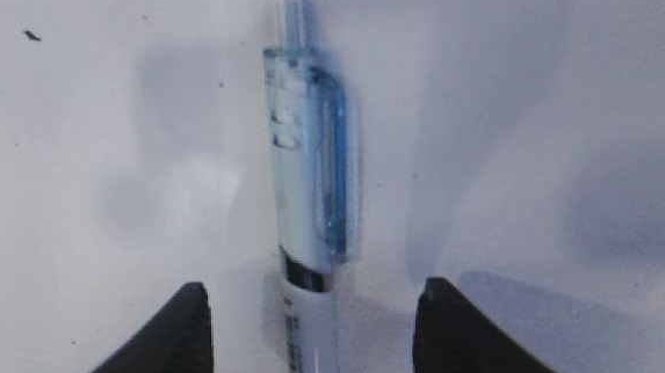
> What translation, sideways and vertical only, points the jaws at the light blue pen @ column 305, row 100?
0.0 cm left and 4.1 cm up in the gripper frame.
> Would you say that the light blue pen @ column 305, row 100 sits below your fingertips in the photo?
No.
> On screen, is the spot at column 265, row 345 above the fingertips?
No.
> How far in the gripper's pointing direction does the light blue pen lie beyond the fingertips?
Roughly 0.8 cm.
